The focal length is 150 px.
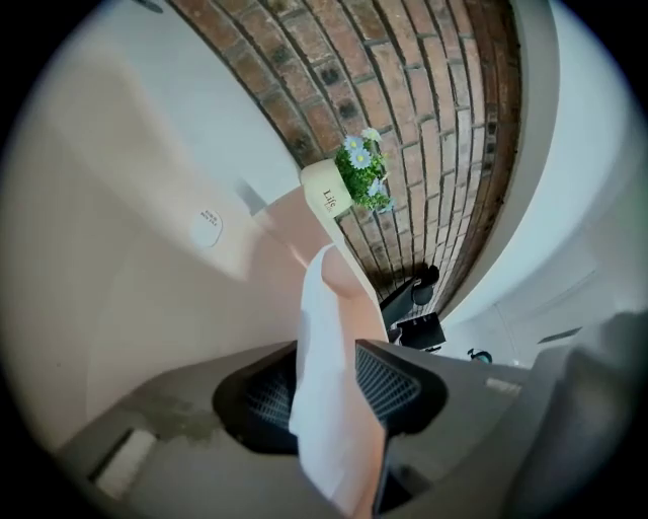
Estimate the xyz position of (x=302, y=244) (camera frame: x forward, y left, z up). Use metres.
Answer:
(0.150, 0.025, 0.018)

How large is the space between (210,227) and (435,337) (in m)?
1.830

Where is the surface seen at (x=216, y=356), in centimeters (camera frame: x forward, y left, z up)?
(6.1, 5.7, -4.8)

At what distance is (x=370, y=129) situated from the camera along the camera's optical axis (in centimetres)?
20.4

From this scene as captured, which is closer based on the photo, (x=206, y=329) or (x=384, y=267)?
(x=206, y=329)

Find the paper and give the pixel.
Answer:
(318,334)

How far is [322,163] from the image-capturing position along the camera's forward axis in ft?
0.901

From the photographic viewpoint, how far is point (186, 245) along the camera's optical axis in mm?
66

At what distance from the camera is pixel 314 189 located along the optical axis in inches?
10.85

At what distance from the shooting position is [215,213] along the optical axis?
0.291ft

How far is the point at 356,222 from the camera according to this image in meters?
0.478

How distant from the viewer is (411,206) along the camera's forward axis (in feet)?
1.446

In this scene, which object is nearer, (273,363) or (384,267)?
(273,363)

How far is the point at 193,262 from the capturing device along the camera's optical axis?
0.222 ft

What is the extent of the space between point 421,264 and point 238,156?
0.847m

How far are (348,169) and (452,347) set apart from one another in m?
4.701

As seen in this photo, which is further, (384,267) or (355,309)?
(384,267)

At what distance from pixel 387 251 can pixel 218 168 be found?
619 millimetres
